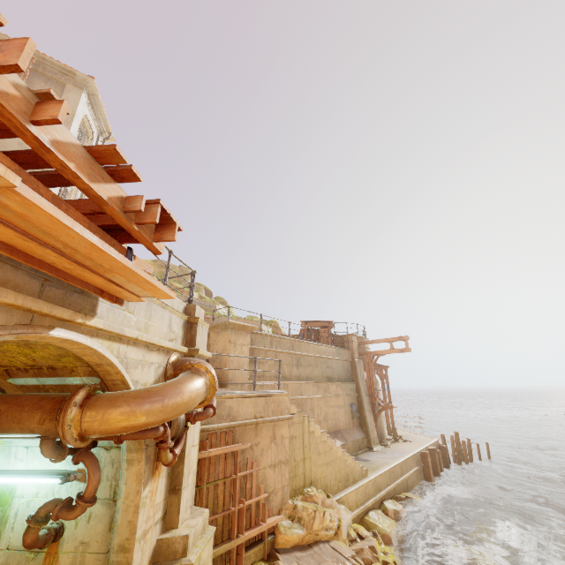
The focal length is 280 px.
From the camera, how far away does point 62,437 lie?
3.26m

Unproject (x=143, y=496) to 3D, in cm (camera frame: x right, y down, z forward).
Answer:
(-206, 317, 418)

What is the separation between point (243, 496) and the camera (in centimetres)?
695

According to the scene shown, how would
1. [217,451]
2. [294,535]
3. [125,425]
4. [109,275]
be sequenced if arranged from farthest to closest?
[294,535]
[217,451]
[125,425]
[109,275]

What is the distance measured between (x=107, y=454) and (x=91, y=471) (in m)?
0.56

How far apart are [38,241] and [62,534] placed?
4493 mm

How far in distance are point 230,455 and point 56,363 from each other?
15.8ft

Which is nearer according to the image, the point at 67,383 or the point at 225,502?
the point at 67,383

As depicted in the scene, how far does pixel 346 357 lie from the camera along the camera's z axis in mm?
18672

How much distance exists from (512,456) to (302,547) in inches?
1103

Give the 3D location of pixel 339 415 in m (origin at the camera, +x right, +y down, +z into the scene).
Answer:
(3.23, 7.55, 16.05)

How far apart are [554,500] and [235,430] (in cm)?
2008

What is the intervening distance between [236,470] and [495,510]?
1584cm

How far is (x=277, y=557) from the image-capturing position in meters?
6.81

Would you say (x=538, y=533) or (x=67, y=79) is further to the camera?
(x=67, y=79)

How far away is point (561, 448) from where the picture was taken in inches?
1102

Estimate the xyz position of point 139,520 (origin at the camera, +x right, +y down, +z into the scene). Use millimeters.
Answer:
(-2057, 3412, 4051)

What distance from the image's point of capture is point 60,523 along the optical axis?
4047 mm

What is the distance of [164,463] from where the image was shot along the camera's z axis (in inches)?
173

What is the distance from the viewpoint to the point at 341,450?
10750mm

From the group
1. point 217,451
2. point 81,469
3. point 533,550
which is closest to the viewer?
point 81,469

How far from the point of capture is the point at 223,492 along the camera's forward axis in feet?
21.5

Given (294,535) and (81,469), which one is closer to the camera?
(81,469)
